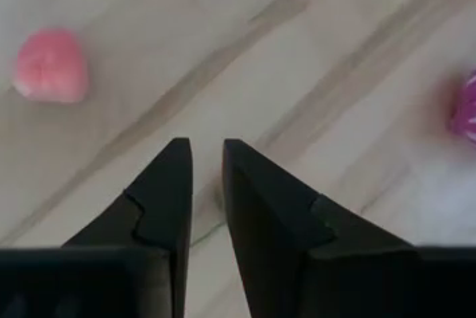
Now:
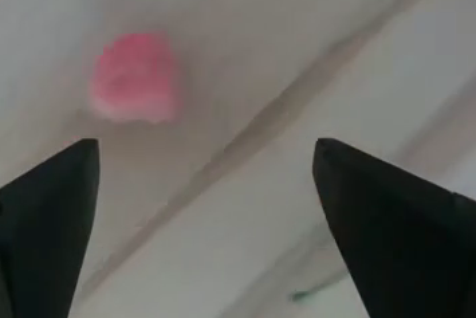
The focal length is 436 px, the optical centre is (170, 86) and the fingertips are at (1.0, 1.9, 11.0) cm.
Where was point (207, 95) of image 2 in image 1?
[111, 85]
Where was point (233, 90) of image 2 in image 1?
[133, 82]
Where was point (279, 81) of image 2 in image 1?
[169, 78]
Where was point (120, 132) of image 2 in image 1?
[37, 110]
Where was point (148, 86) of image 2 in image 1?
[61, 74]
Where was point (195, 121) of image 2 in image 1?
[101, 104]
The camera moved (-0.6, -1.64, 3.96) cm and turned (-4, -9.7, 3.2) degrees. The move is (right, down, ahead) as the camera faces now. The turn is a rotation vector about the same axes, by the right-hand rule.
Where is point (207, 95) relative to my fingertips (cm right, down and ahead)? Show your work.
In image 1: (111, 85)
Lens distortion: small
Corrected for the turn = (111, 85) rotated by (4, 9.7, -3.2) degrees = (184, 56)
Disparity in y = 56 - 95 = -39 px
Pixels from centre = 56 - 86 = -30 px
Depth = (focal length * move down - pixels from centre * move ahead) / disparity = (436 * (-1.64) - (-30) * 3.96) / (-39) = (-715.04 - (-118.8)) / (-39) = -596.24 / (-39) = 15.3 cm
Right of the camera = (x - centre x) * depth / focal length = (207 - 170) * 15.3 / 436 = 1.3 cm
Down from the camera = (y - centre y) * depth / focal length = (95 - 86) * 15.3 / 436 = 0.3 cm
Offset = (right, down, depth) - fingertips = (1.3, 0.3, 15.3) - (1.0, 1.9, 11.0) = (0.3, -1.6, 4.3) cm
Between the fingers? no
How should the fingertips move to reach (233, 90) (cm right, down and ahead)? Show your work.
In image 1: (133, 82)
Lens distortion: small
Corrected for the turn = (133, 82) rotated by (4, 9.7, -3.2) degrees = (206, 51)
Disparity in y = 51 - 90 = -39 px
Pixels from centre = 51 - 86 = -35 px
Depth = (focal length * move down - pixels from centre * move ahead) / disparity = (436 * (-1.64) - (-35) * 3.96) / (-39) = (-715.04 - (-138.6)) / (-39) = -576.44 / (-39) = 14.8 cm
Right of the camera = (x - centre x) * depth / focal length = (233 - 170) * 14.8 / 436 = 2.1 cm
Down from the camera = (y - centre y) * depth / focal length = (90 - 86) * 14.8 / 436 = 0.1 cm
Offset = (right, down, depth) - fingertips = (2.1, 0.1, 14.8) - (1.0, 1.9, 11.0) = (1.1, -1.8, 3.8) cm
Between the fingers? no
